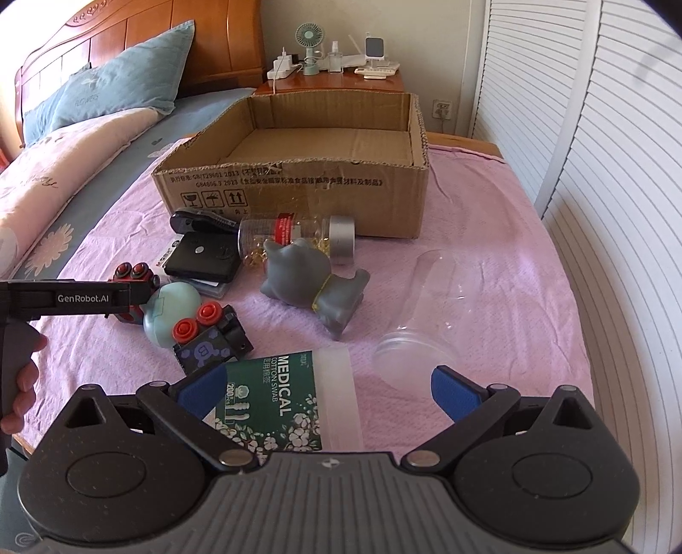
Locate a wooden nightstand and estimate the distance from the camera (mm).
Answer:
(336, 81), 870 mm

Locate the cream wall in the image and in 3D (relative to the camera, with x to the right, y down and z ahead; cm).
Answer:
(439, 47), at (43.1, -97.5, 92.7)

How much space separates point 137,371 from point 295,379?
0.469 feet

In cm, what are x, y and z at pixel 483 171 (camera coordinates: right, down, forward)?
(20.2, -16.0, 36.3)

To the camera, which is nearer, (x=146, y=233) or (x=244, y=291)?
(x=244, y=291)

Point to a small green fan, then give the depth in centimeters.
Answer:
(308, 36), 84.3 centimeters

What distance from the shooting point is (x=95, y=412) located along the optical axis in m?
0.069

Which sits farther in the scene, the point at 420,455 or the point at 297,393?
the point at 297,393

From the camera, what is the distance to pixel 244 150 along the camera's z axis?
0.395 metres

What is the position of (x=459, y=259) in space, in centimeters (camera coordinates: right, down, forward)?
(11.4, -2.9, 26.6)

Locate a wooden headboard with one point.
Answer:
(140, 38)

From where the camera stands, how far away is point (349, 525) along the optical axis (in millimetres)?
40

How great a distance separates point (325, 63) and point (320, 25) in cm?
20.9

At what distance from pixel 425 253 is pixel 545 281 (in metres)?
0.118

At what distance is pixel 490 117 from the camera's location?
91.7 centimetres

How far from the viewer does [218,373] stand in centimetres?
11.9

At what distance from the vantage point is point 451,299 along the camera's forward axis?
24.0 cm

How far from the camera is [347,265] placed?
0.266m

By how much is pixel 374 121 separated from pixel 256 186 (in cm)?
26.0

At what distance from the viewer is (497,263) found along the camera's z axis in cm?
26.1
